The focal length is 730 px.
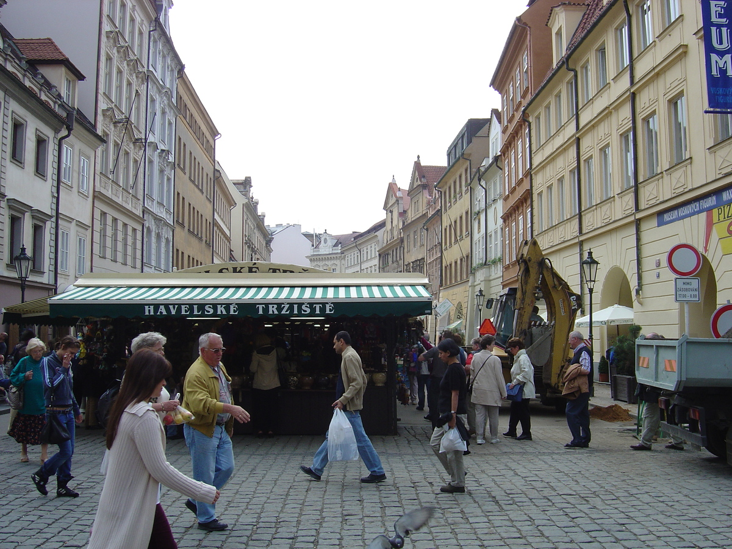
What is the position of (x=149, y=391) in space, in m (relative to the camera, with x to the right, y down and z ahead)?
(-1.16, 0.63, 3.89)

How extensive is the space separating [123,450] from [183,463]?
22.1ft

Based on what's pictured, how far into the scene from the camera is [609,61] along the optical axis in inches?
945

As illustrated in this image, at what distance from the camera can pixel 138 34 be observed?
40.1 metres

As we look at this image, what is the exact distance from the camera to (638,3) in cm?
2181

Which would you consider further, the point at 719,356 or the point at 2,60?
the point at 2,60

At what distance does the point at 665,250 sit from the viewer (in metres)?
20.1

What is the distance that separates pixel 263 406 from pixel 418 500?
5.80m

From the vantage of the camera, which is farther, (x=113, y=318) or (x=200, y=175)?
(x=200, y=175)

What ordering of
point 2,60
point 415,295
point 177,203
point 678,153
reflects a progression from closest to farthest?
point 415,295 → point 678,153 → point 2,60 → point 177,203

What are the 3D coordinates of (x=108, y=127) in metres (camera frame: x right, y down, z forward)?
(-12.19, -6.99, 34.44)

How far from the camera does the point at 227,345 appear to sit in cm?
1416

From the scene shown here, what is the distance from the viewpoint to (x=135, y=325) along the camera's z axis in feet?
48.4

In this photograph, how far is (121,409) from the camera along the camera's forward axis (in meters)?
3.82

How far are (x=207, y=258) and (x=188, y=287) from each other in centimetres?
4850

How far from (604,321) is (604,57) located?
951 centimetres

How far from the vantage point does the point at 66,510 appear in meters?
7.29

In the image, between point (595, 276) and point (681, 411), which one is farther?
point (595, 276)

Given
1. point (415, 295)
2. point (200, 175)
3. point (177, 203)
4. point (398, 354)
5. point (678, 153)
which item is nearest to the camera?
point (415, 295)

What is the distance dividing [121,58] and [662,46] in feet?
88.0

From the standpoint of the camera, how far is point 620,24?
23328 mm

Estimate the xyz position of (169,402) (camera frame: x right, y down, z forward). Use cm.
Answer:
(-131, 86, 486)

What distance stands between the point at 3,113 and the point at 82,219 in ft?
25.1
